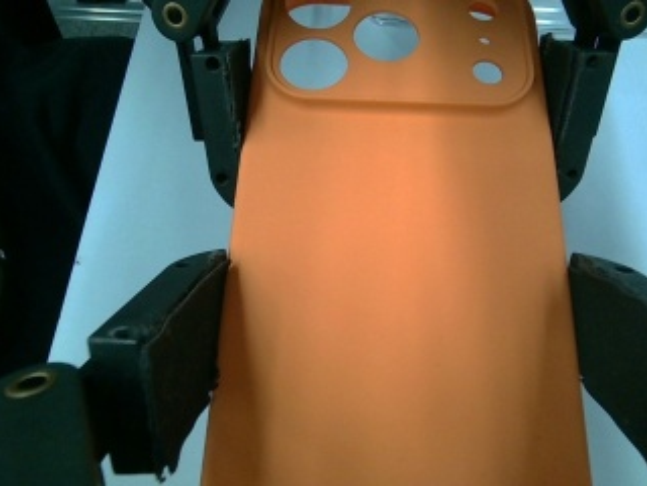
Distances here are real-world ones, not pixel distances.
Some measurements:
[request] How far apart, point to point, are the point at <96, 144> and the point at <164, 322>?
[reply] About 33.7 cm.
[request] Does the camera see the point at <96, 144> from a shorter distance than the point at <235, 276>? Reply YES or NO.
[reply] NO
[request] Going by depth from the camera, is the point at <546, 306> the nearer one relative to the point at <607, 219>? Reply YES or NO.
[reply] YES
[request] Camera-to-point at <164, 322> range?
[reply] Depth: 6.4 cm.
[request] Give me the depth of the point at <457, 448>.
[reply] The depth is 7.7 cm.
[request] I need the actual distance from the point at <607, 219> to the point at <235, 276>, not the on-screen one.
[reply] Approximately 20.0 cm.
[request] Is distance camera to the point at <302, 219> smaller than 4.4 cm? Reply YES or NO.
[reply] NO
